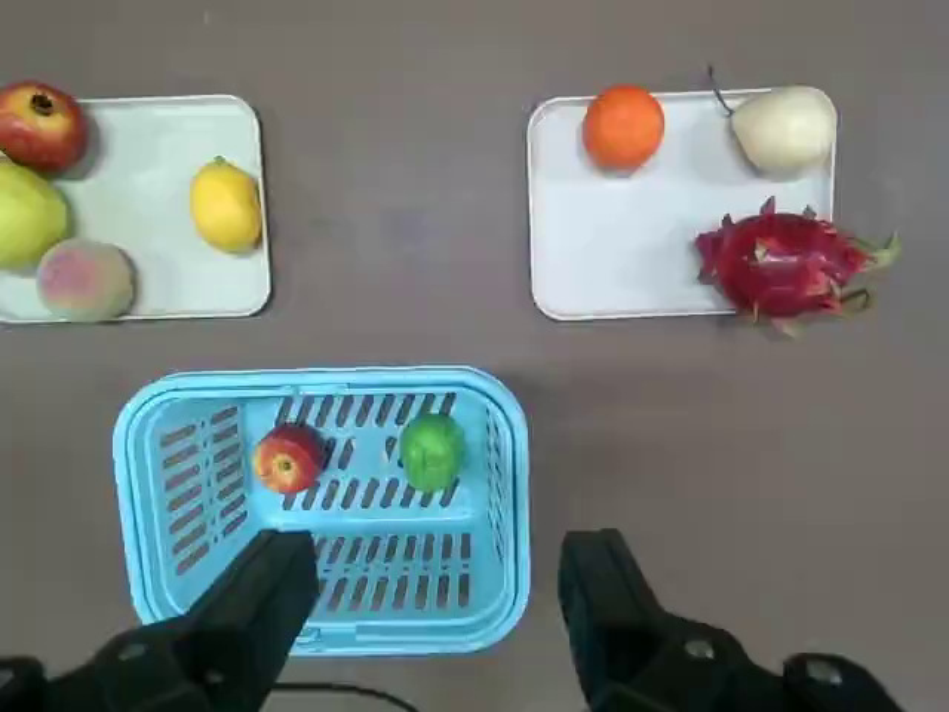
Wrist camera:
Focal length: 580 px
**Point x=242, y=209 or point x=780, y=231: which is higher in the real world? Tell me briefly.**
Point x=780, y=231 is higher.

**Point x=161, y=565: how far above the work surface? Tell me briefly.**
It's 151 millimetres up.

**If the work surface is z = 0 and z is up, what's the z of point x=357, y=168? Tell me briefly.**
It's 0 millimetres up.

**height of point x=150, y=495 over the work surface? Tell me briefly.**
It's 157 millimetres up.

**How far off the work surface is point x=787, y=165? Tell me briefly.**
Its height is 44 millimetres.

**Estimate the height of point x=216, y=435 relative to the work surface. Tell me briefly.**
Its height is 51 millimetres.

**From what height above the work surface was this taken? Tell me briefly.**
It's 599 millimetres up.

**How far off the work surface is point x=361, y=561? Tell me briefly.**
Its height is 71 millimetres.

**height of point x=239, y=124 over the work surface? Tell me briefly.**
Its height is 0 millimetres.

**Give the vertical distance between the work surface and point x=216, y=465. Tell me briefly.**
Its height is 56 millimetres.

